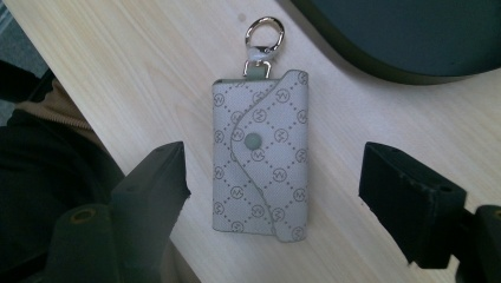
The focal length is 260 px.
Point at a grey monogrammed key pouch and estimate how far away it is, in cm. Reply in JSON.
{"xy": [260, 197], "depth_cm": 16.5}
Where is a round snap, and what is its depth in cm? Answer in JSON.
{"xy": [253, 142], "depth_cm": 15.8}
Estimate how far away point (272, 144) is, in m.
0.159
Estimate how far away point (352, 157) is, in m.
0.175
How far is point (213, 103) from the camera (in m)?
0.174
